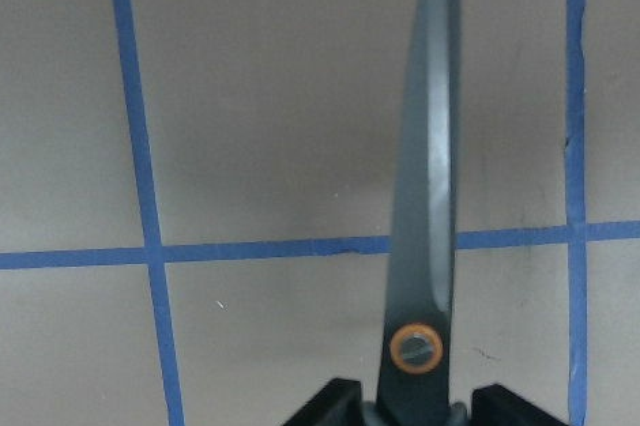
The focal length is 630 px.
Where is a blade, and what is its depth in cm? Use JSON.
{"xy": [411, 392], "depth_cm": 13.7}
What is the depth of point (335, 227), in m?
0.345
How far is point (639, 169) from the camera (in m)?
0.336
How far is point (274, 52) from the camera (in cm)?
33.3
